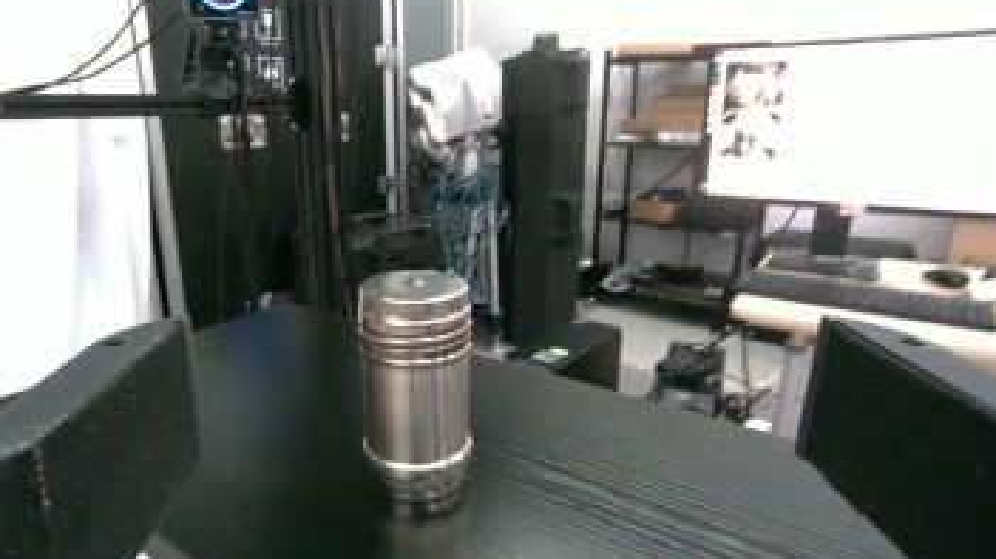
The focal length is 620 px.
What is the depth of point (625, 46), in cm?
279.1
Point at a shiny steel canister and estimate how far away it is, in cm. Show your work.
Position in the image: (415, 307)
Opposite edges: (413, 270), (417, 500)
Apparent span = √((417 - 413)² + (500 - 270)²) = 230 px
Physical span ≈ 8.4 cm
Depth = focal length × physical span / apparent span = 620 × 8.4 / 230 = 22.6 cm
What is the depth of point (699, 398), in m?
1.554
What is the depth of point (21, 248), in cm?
152.6
